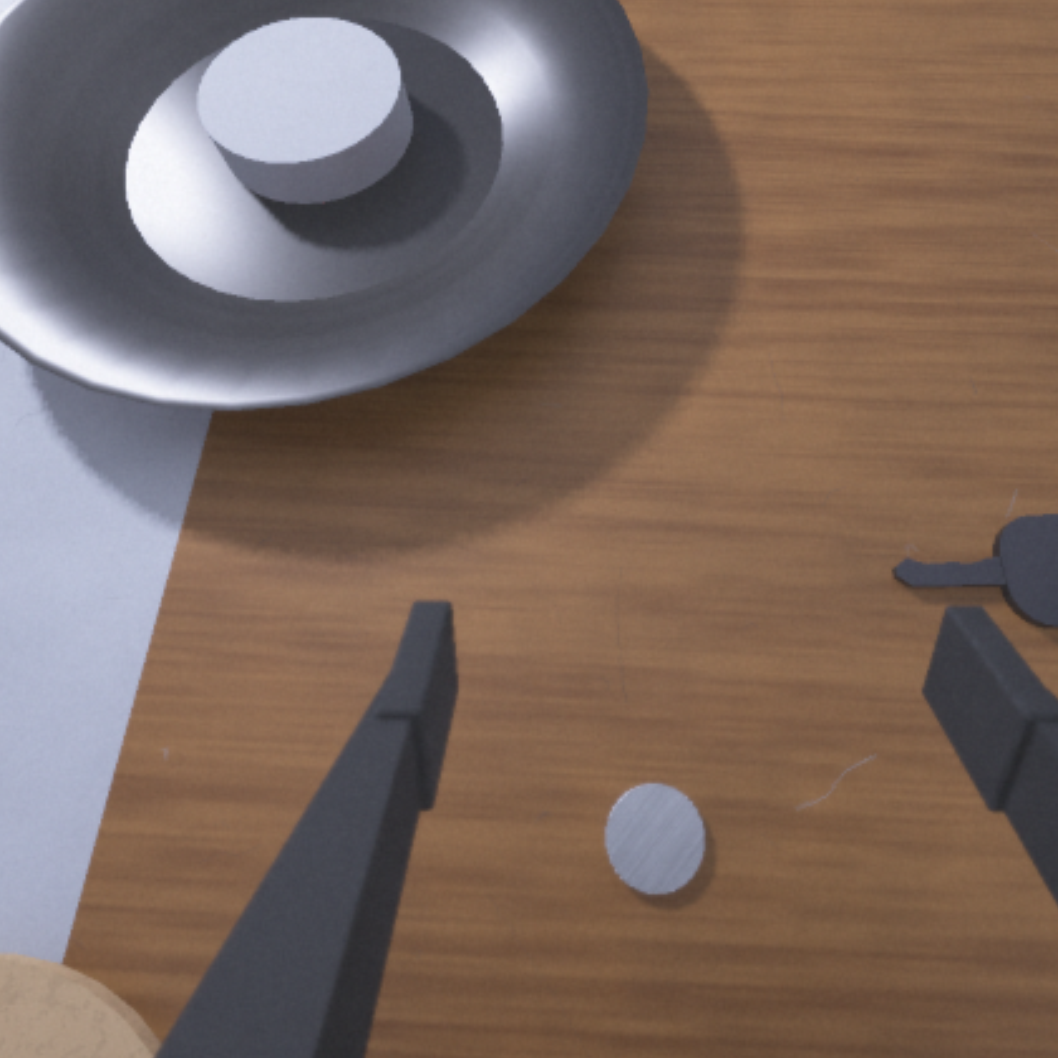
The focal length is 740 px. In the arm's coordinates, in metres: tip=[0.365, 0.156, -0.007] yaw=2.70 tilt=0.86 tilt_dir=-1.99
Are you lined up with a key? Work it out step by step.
Key: at (1039, 573)
Spot straight below the gripper: (668, 684)
Gap right in the image ≈ 0.083 m
Gap up in the image ≈ 0.024 m
Image right, in the arm's axes = (cos(yaw), sin(yaw)) = (cos(2.70), sin(2.70)) = (-0.904, 0.427)
Image up, in the arm's axes = (-sin(yaw), cos(yaw)) = (-0.427, -0.904)
Move = gap right × image right + gap up × image up = 0.083 × (-0.904, 0.427) + 0.024 × (-0.427, -0.904) = (-0.085, 0.014) m
New position = tip + move = (0.365, 0.156) + (-0.085, 0.014) = (0.280, 0.170) m
Distance to move = √((-0.085)² + 0.014²) = 0.086 m
Lined up (within 0.02 m)? 0.086 ≥ 0.02, so no
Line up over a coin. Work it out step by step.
Coin: at (656, 840)
Spot straight below the gripper: (668, 684)
Gap right in the image ≈ -0.005 m
Gap up in the image ≈ -0.030 m
Image right, in the arm's axes = (cos(yaw), sin(yaw)) = (cos(2.70), sin(2.70)) = (-0.904, 0.427)
Image up, in the arm's axes = (-sin(yaw), cos(yaw)) = (-0.427, -0.904)
Move = gap right × image right + gap up × image up = -0.005 × (-0.904, 0.427) + (-0.030) × (-0.427, -0.904) = (0.017, 0.025) m
New position = tip + move = (0.365, 0.156) + (0.017, 0.025) = (0.382, 0.181) m
Distance to move = √(0.017² + 0.025²) = 0.030 m
Lined up to begin with (within 0.02 m)? 0.030 ≥ 0.02, so no
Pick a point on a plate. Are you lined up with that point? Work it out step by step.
Plate: at (222, 270)
Spot straight below the gripper: (668, 684)
Gap right in the image ≈ -0.115 m
Gap up in the image ≈ 0.106 m
Image right, in the arm's axes = (cos(yaw), sin(yaw)) = (cos(2.70), sin(2.70)) = (-0.904, 0.427)
Image up, in the arm's axes = (-sin(yaw), cos(yaw)) = (-0.427, -0.904)
Move = gap right × image right + gap up × image up = -0.115 × (-0.904, 0.427) + 0.106 × (-0.427, -0.904) = (0.059, -0.145) m
New position = tip + move = (0.365, 0.156) + (0.059, -0.145) = (0.424, 0.011) m
Distance to move = √(0.059² + (-0.145)²) = 0.157 m
Lined up (within 0.02 m)? 0.157 ≥ 0.02, so no
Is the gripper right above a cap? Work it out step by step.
Cap: at (306, 109)
Spot straight below the gripper: (668, 684)
Gap right in the image ≈ -0.094 m
Gap up in the image ≈ 0.147 m
Image right, in the arm's axes = (cos(yaw), sin(yaw)) = (cos(2.70), sin(2.70)) = (-0.904, 0.427)
Image up, in the arm's axes = (-sin(yaw), cos(yaw)) = (-0.427, -0.904)
Move = gap right × image right + gap up × image up = -0.094 × (-0.904, 0.427) + 0.147 × (-0.427, -0.904) = (0.022, -0.173) m
New position = tip + move = (0.365, 0.156) + (0.022, -0.173) = (0.387, -0.017) m
Distance to move = √(0.022² + (-0.173)²) = 0.174 m
Lined up (within 0.02 m)? 0.174 ≥ 0.02, so no
